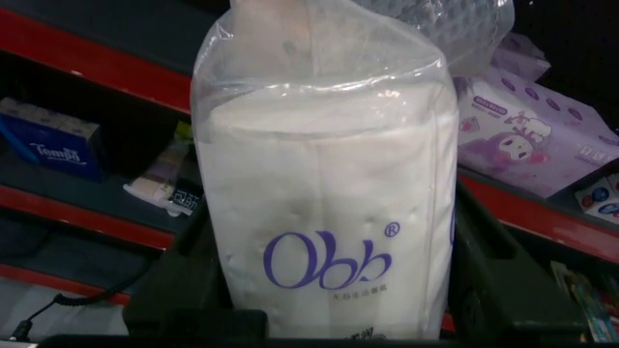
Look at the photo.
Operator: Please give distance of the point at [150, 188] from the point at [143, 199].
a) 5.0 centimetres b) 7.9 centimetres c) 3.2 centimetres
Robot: c
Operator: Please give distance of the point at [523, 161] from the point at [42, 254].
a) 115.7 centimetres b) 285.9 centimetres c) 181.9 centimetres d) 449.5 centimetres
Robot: a
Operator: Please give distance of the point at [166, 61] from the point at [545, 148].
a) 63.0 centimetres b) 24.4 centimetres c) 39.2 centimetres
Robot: c
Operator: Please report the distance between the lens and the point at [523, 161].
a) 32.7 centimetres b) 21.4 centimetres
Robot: a
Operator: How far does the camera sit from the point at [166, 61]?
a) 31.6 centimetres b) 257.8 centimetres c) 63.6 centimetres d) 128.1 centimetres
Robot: a
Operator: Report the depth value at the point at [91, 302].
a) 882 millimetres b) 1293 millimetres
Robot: a
